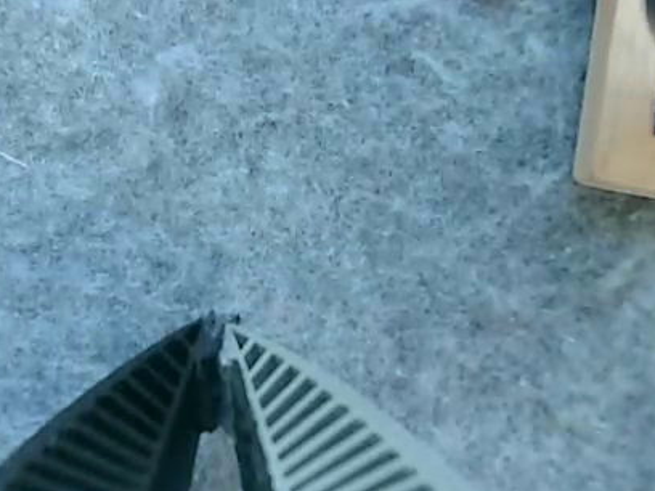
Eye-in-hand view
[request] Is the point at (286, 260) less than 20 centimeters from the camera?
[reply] Yes.
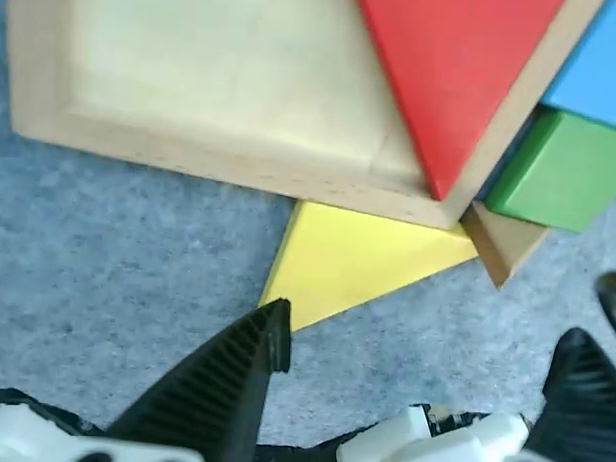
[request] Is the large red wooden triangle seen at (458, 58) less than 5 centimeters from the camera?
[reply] No.
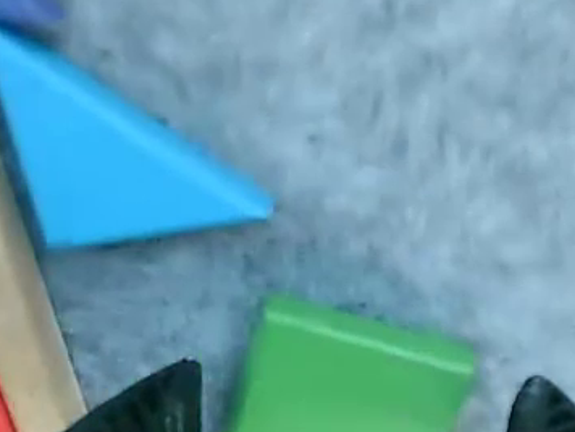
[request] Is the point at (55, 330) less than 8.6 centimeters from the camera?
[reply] No.
